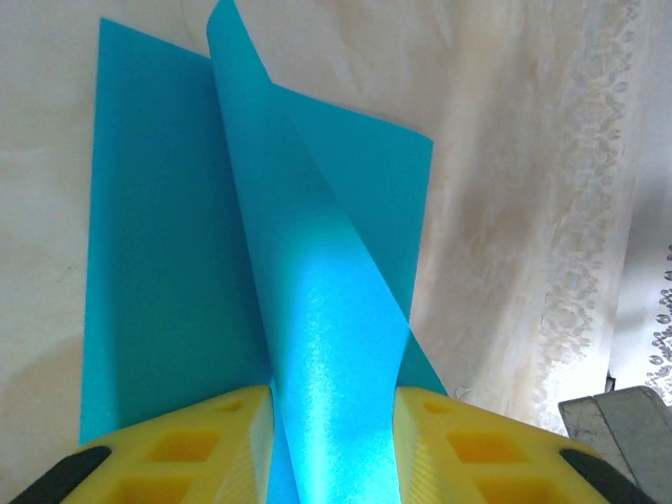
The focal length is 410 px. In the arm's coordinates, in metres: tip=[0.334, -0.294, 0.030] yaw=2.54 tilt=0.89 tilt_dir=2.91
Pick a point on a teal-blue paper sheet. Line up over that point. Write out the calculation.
Teal-blue paper sheet: at (257, 207)
Spot straight below the gripper: (332, 406)
Offset right in the image: about -0.016 m
Offset up in the image: about 0.046 m
Image right, in the arm's axes = (cos(yaw), sin(yaw)) = (cos(2.54), sin(2.54)) = (-0.824, 0.566)
Image up, in the arm's axes = (-sin(yaw), cos(yaw)) = (-0.566, -0.824)
Move = offset right * image right + offset up * image up = -0.016 * (-0.824, 0.566) + 0.046 * (-0.566, -0.824) = (-0.013, -0.047) m
Target = tip + move = (0.334, -0.294) + (-0.013, -0.047) = (0.321, -0.341) m
Distance to move = sqrt((-0.013)^2 + (-0.047)^2) = 0.049 m
Lined up to begin with (within 0.02 m)? 0.049 >= 0.02, so no
